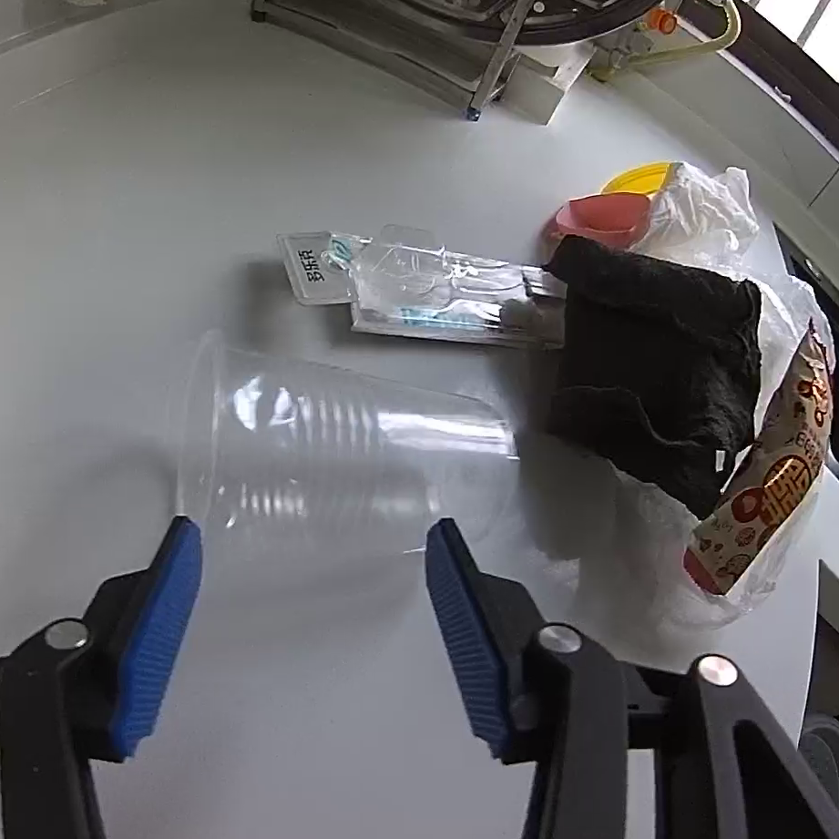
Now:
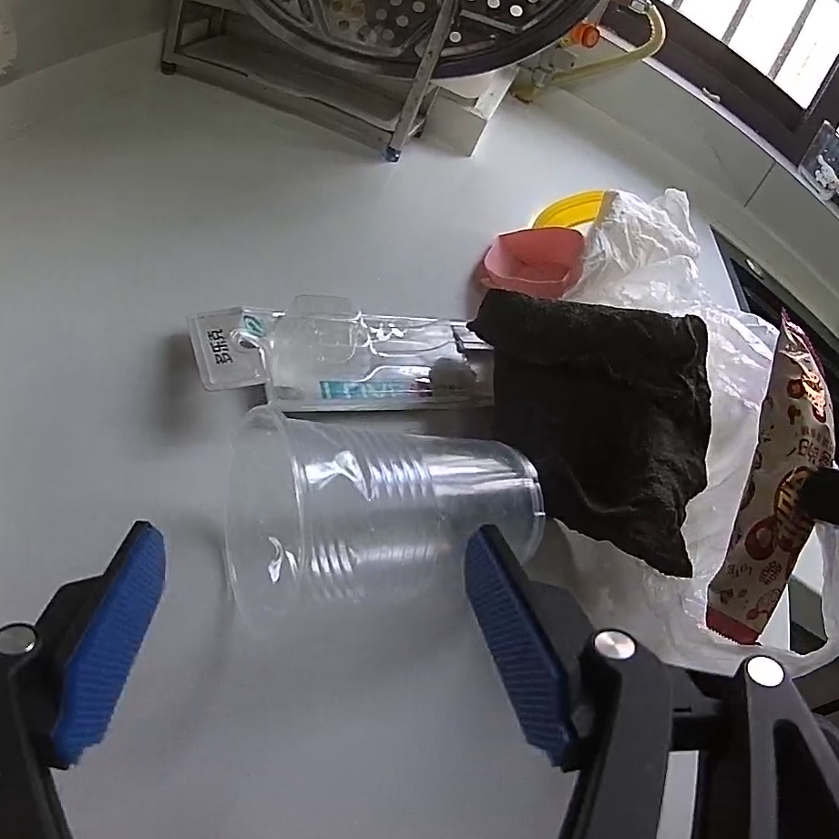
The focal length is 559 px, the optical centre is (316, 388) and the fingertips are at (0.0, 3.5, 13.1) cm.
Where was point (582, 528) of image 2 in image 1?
[630, 469]
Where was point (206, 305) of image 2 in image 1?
[294, 228]
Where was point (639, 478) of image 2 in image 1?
[699, 417]
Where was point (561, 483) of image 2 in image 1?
[621, 416]
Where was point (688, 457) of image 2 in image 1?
[740, 408]
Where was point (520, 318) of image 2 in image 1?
[596, 263]
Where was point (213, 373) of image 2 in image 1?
[305, 289]
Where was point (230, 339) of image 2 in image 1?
[321, 259]
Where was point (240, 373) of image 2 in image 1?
[331, 291]
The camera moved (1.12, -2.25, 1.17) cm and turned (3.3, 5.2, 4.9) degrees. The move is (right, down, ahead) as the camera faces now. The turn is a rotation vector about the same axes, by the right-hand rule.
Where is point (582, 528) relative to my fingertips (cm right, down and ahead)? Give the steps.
Match in image 1: (630, 469)
Lens distortion: too large to triangulate
Estimated depth ~ 20.1 cm
Right of the camera ~ 10.7 cm
Down from the camera ~ 5.6 cm
Offset = (right, down, depth) - fingertips = (10.7, 5.6, 20.1) - (0.0, 3.5, 13.1) = (10.7, 2.1, 7.0) cm
If I closed now, would that point be between the fingertips? no
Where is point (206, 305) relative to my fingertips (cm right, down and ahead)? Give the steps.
Match in image 1: (294, 228)
Lens distortion: too large to triangulate
Estimated depth ~ 25.7 cm
Right of the camera ~ -5.2 cm
Down from the camera ~ -3.9 cm
Offset = (right, down, depth) - fingertips = (-5.2, -3.9, 25.7) - (0.0, 3.5, 13.1) = (-5.2, -7.4, 12.6) cm
If I closed now, would that point be between the fingertips? no
